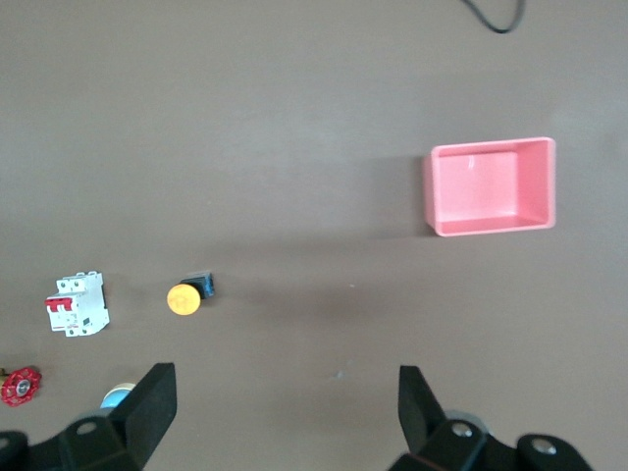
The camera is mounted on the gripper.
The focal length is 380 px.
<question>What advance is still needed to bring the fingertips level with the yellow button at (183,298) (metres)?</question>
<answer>0.297</answer>
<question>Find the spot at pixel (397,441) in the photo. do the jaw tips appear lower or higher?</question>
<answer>higher</answer>
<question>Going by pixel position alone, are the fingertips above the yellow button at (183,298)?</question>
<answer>no</answer>
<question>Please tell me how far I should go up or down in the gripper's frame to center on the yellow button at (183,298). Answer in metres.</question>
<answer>0.050 down</answer>
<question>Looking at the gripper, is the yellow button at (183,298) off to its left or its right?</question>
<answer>left</answer>
